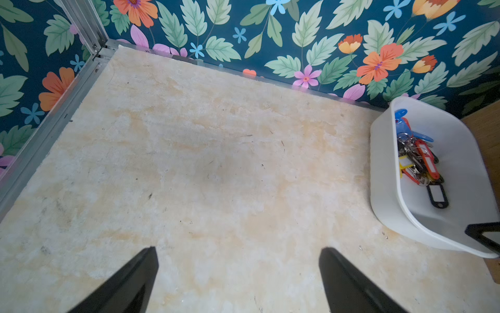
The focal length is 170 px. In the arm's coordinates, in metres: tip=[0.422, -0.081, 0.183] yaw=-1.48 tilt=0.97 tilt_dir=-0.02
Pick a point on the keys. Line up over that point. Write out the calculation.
Keys: at (416, 163)
Going straight down, the gripper lands at: (224, 256)
Gap right in the image ≈ 0.374 m
Gap up in the image ≈ 0.154 m
Image right, in the arm's axes = (cos(yaw), sin(yaw)) = (cos(-1.48), sin(-1.48)) = (0.091, -0.996)
Image up, in the arm's axes = (-sin(yaw), cos(yaw)) = (0.996, 0.091)
Move = gap right · image right + gap up · image up = 0.374 · (0.091, -0.996) + 0.154 · (0.996, 0.091) = (0.187, -0.358) m
Goal = tip + move = (0.422, -0.081) + (0.187, -0.358) = (0.609, -0.439) m
Distance to move = √(0.187² + (-0.358)²) = 0.404 m
Lined up before the move (within 0.02 m)? 0.404 ≥ 0.02, so no
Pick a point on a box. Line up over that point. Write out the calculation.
Box: at (384, 189)
Going straight down, the gripper lands at: (224, 256)
Gap right in the image ≈ 0.243 m
Gap up in the image ≈ 0.086 m
Image right, in the arm's axes = (cos(yaw), sin(yaw)) = (cos(-1.48), sin(-1.48)) = (0.091, -0.996)
Image up, in the arm's axes = (-sin(yaw), cos(yaw)) = (0.996, 0.091)
Move = gap right · image right + gap up · image up = 0.243 · (0.091, -0.996) + 0.086 · (0.996, 0.091) = (0.108, -0.234) m
Goal = tip + move = (0.422, -0.081) + (0.108, -0.234) = (0.530, -0.315) m
Distance to move = √(0.108² + (-0.234)²) = 0.258 m
Lined up before the move (within 0.02 m)? 0.258 ≥ 0.02, so no
